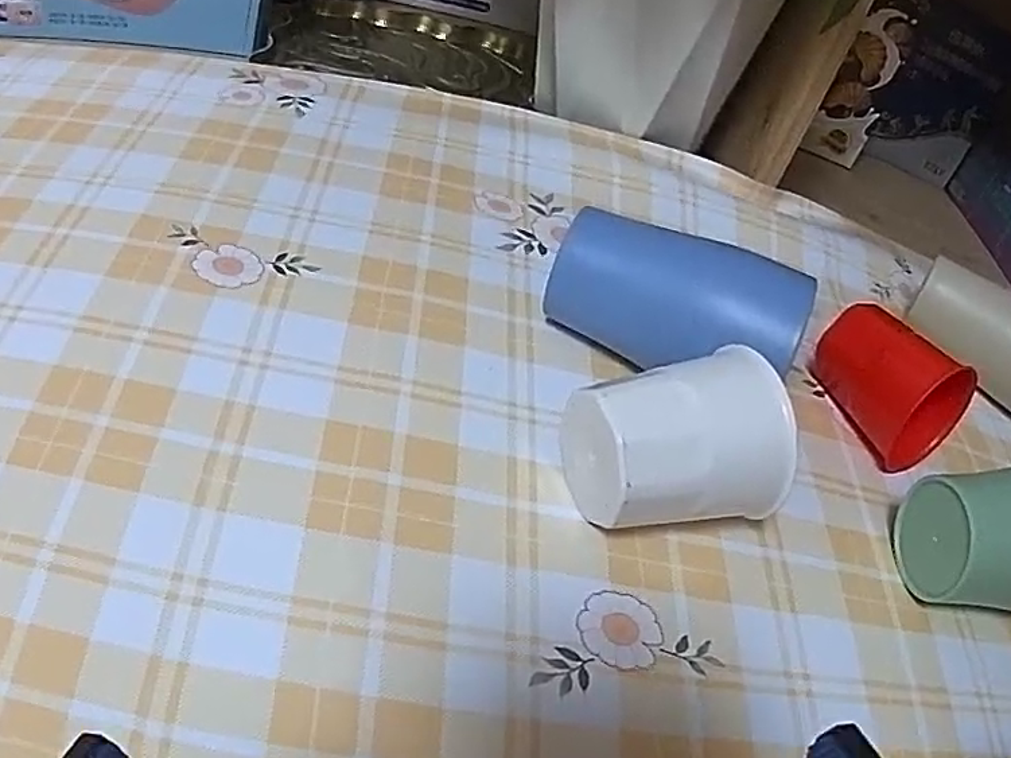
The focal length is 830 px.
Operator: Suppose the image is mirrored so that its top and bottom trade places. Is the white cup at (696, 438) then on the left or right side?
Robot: right
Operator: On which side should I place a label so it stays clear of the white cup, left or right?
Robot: left
